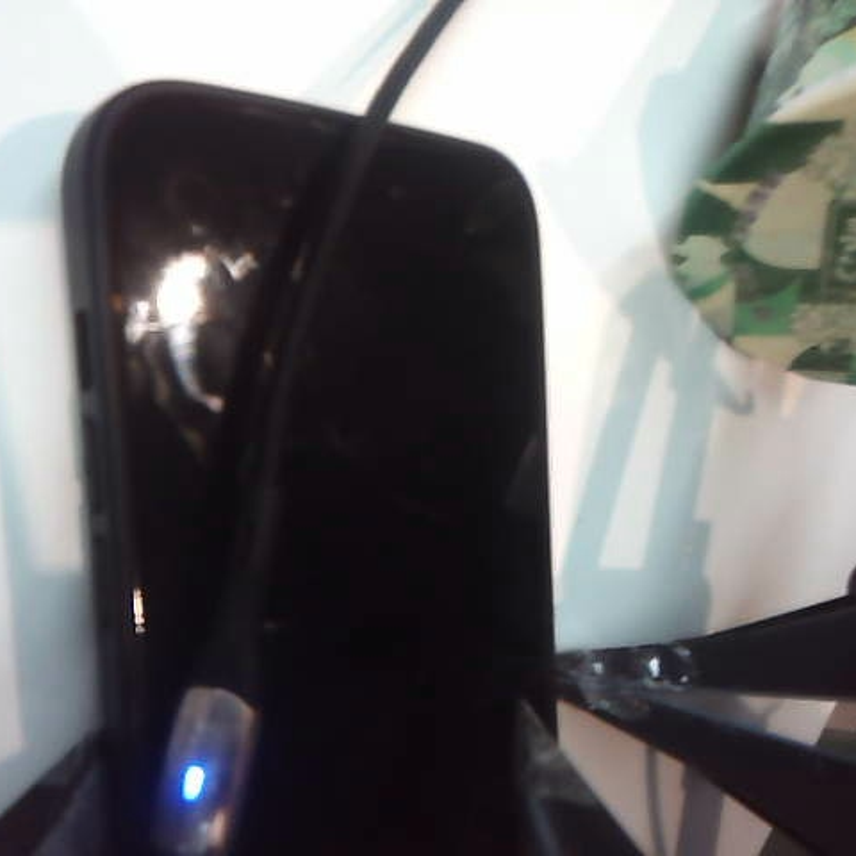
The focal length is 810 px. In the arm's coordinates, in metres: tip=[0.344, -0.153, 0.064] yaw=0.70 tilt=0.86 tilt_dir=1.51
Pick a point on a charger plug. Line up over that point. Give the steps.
Charger plug: at (204, 785)
Spot straight below the gripper: (266, 731)
Gap right in the image ≈ -0.009 m
Gap up in the image ≈ -0.004 m
Image right, in the arm's axes = (cos(yaw), sin(yaw)) = (cos(0.70), sin(0.70)) = (0.765, 0.644)
Image up, in the arm's axes = (-sin(yaw), cos(yaw)) = (-0.644, 0.765)
Move = gap right × image right + gap up × image up = -0.009 × (0.765, 0.644) + (-0.004) × (-0.644, 0.765) = (-0.004, -0.009) m
Goal = tip + move = (0.344, -0.153) + (-0.004, -0.009) = (0.340, -0.162) m
Length of the move = √((-0.004)² + (-0.009)²) = 0.010 m
Already lined up (within 0.02 m)? 0.010 < 0.02, so yes
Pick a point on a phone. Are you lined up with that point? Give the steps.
Phone: at (396, 448)
Spot straight below the gripper: (266, 731)
Gap right in the image ≈ 0.020 m
Gap up in the image ≈ 0.037 m
Image right, in the arm's axes = (cos(yaw), sin(yaw)) = (cos(0.70), sin(0.70)) = (0.765, 0.644)
Image up, in the arm's axes = (-sin(yaw), cos(yaw)) = (-0.644, 0.765)
Move = gap right × image right + gap up × image up = 0.020 × (0.765, 0.644) + 0.037 × (-0.644, 0.765) = (-0.009, 0.041) m
Goal = tip + move = (0.344, -0.153) + (-0.009, 0.041) = (0.335, -0.112) m
Length of the move = √((-0.009)² + 0.041²) = 0.042 m
Lined up (within 0.02 m)? 0.042 ≥ 0.02, so no
